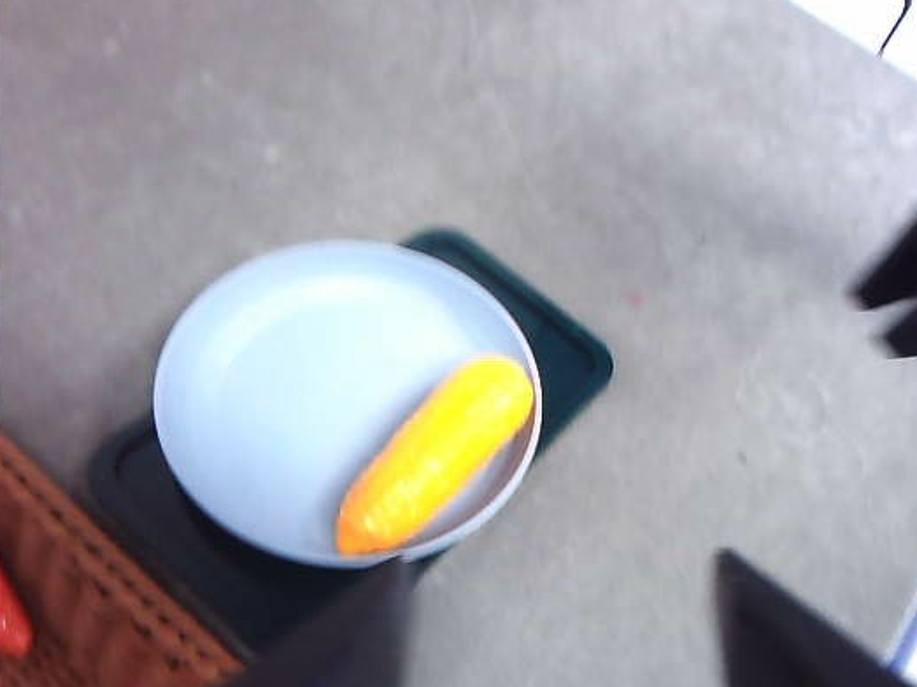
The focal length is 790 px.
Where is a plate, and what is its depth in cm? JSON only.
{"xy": [290, 382], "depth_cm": 45.7}
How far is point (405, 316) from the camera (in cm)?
49.8
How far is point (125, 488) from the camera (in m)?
0.403
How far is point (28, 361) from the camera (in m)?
0.435
